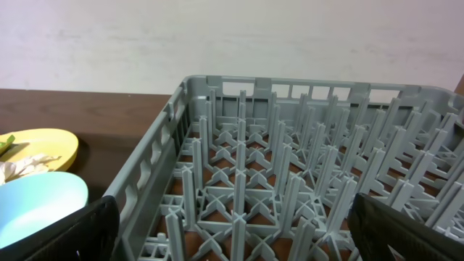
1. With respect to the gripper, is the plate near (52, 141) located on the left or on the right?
left
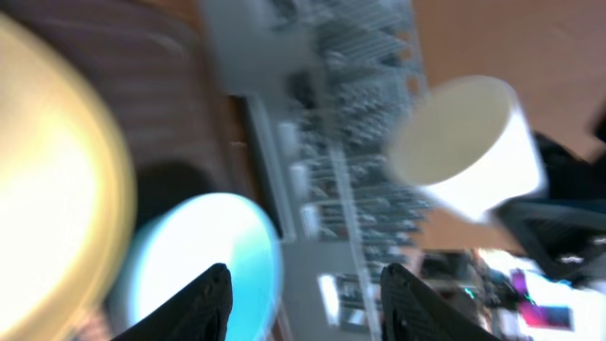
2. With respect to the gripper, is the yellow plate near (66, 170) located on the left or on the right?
left
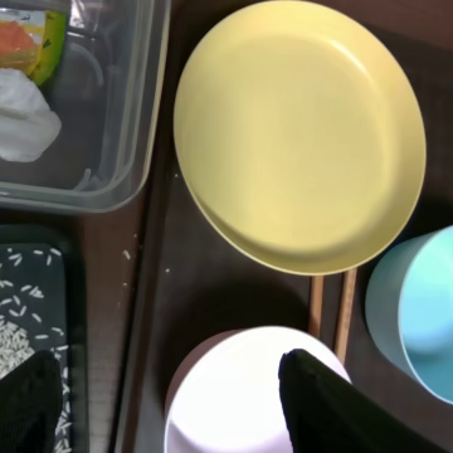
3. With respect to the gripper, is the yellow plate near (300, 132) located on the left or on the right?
right
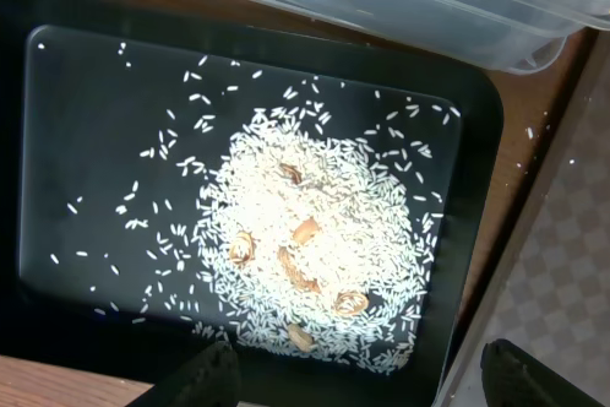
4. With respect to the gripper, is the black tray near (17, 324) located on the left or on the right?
left
